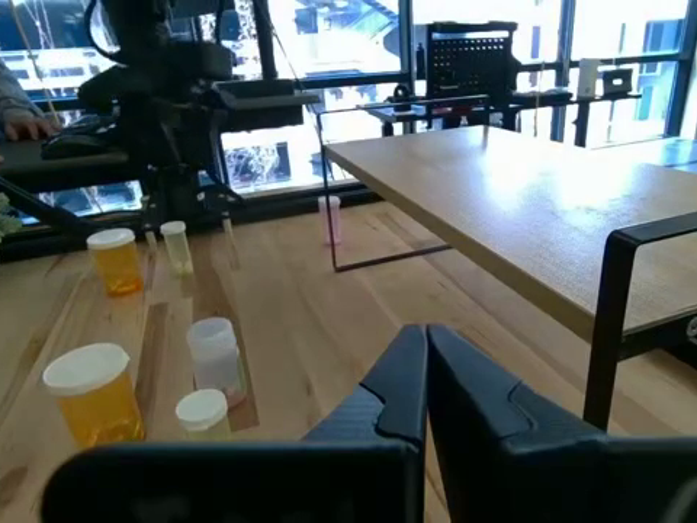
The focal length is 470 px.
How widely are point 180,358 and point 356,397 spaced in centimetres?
38.4

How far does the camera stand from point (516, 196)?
0.935ft

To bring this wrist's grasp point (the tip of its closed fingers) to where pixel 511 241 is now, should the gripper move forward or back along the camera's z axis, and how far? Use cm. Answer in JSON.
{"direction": "forward", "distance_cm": 11.2}

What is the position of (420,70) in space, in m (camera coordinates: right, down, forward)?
(0.411, -1.081, 2.632)

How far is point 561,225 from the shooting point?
235 mm

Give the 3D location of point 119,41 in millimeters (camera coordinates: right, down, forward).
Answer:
(-236, -228, 504)

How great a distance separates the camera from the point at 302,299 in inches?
19.59

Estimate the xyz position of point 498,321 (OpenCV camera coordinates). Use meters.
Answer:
(0.139, 0.056, 0.424)

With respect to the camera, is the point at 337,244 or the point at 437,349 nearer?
the point at 437,349

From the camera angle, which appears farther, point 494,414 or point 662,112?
point 662,112

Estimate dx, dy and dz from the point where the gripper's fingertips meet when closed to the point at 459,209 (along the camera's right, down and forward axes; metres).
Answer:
(0.046, -0.049, 0.162)

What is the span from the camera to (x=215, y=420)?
260 mm

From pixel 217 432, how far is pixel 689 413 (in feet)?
1.006

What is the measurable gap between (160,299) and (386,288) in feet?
0.809

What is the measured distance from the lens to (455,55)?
2508mm

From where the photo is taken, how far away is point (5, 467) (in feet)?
1.054

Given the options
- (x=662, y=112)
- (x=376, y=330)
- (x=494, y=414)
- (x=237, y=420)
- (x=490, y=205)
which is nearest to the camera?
(x=494, y=414)

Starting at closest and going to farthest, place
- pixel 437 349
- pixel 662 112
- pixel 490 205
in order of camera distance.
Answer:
1. pixel 437 349
2. pixel 490 205
3. pixel 662 112

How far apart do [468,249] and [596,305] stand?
7.8 centimetres

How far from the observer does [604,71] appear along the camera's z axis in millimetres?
2754

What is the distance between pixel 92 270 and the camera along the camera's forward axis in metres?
0.618

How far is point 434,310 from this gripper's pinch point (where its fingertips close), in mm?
353

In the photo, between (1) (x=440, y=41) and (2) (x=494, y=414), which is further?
(1) (x=440, y=41)

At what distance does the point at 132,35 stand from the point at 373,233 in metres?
0.360

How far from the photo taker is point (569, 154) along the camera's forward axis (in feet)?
1.241

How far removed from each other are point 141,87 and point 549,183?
0.407 m

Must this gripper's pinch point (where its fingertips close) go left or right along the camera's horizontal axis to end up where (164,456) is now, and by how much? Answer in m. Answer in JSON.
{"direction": "left", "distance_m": 0.033}
